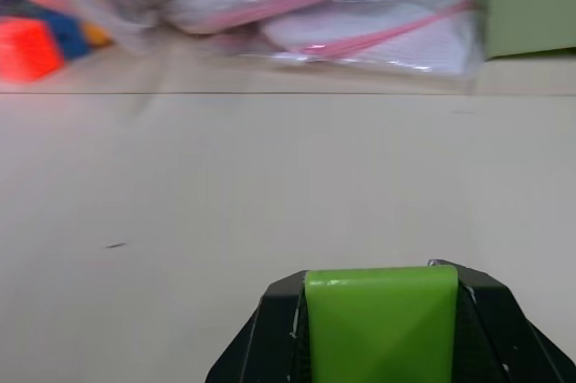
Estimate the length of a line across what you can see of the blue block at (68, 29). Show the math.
Physical size ≈ 2.3 cm
Edges: (55, 38), (79, 23)
Apparent size = √((79 − 55)² + (38 − 23)²) = 28 px
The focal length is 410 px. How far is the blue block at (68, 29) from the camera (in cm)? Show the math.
Depth = focal length × physical size / apparent size = 410 × 2.3 / 28 = 33.7 cm
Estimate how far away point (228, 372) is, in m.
0.06
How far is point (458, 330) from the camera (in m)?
0.08
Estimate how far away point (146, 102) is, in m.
0.30
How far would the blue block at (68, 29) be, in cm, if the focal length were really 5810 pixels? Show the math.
Depth = focal length × physical size / apparent size = 5810 × 2.3 / 28 = 477.2 cm
